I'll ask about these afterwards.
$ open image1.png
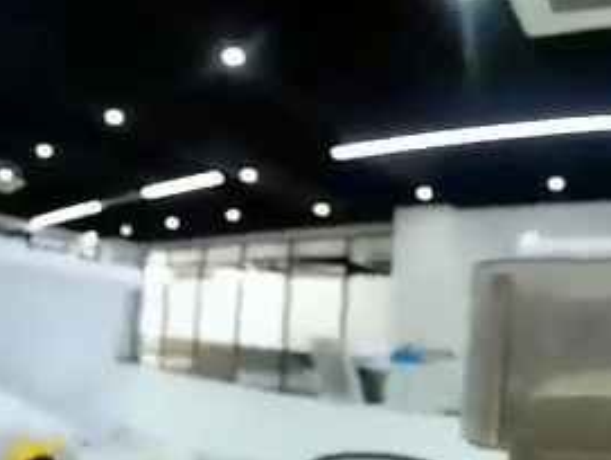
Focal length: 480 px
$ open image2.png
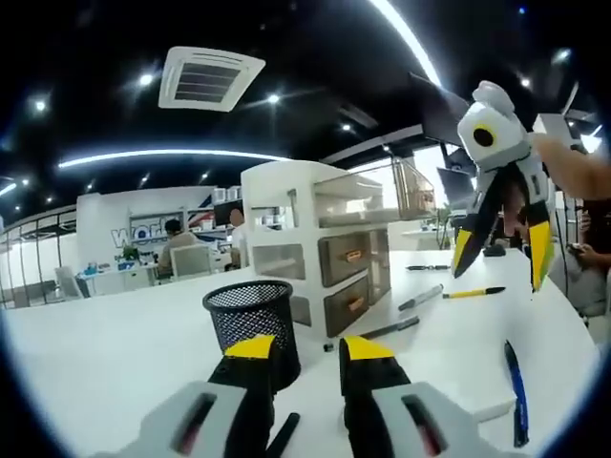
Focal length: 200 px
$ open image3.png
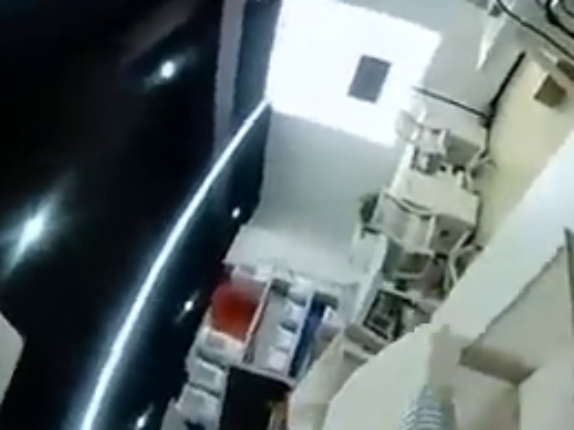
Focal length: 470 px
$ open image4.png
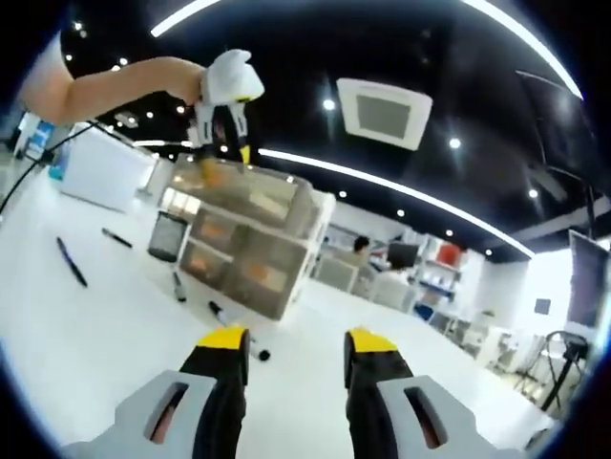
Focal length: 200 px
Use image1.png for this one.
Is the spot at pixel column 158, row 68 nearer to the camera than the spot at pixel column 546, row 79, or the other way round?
The spot at pixel column 546, row 79.
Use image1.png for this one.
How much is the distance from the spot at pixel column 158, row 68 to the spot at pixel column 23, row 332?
3.18 m.
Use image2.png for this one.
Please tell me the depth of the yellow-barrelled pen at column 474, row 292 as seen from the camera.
0.27 m.
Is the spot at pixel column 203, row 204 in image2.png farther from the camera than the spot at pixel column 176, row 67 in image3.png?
Yes.
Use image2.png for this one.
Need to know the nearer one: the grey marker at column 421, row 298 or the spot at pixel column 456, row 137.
The grey marker at column 421, row 298.
